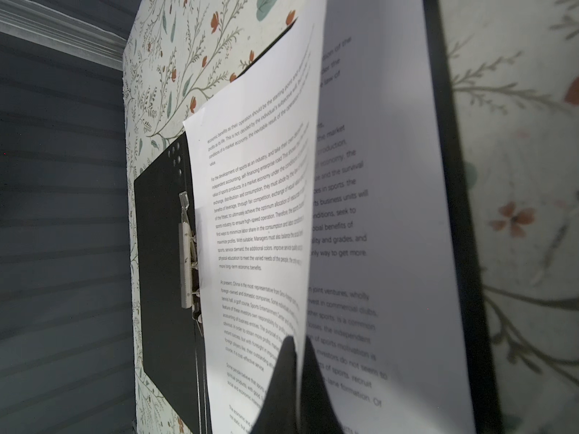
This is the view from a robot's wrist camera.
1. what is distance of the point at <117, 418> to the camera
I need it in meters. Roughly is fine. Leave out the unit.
0.51
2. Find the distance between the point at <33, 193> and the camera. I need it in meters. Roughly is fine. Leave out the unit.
0.45
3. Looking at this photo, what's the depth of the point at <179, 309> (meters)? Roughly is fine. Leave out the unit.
0.29
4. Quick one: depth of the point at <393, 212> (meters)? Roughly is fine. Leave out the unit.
0.10
